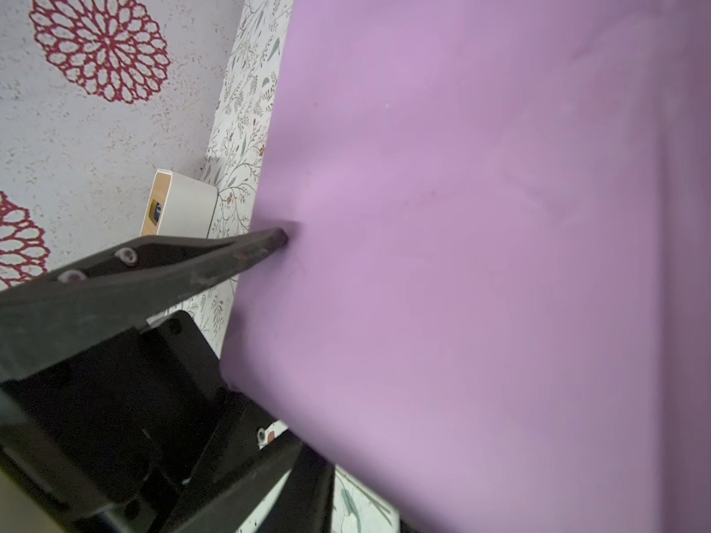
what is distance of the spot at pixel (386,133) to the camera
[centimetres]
The spot at pixel (386,133) sits about 6.5 centimetres away.
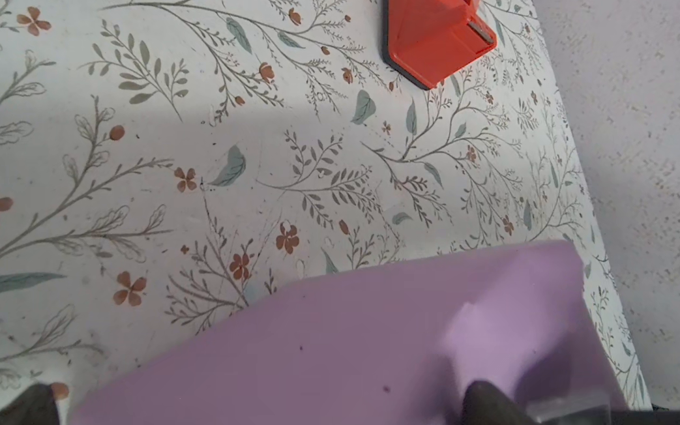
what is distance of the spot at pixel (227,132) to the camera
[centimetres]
The spot at pixel (227,132) sits about 22.8 centimetres away.
